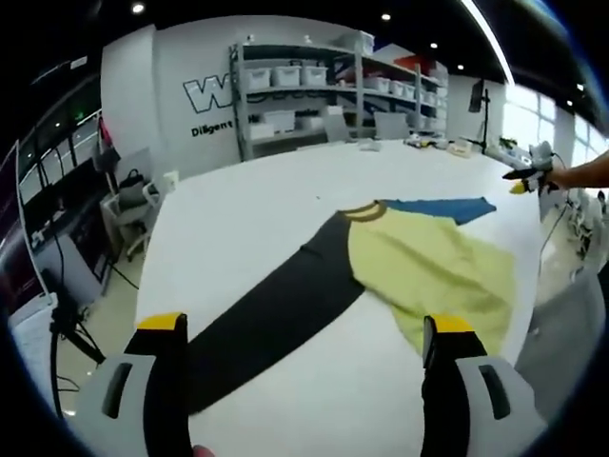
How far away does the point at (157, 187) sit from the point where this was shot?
179.5 centimetres.
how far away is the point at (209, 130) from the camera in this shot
207.0 centimetres.
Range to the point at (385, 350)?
20.2 centimetres.
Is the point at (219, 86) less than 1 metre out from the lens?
No.
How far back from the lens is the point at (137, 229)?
158.9 centimetres.
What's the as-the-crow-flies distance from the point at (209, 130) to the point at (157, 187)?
92.7 centimetres.
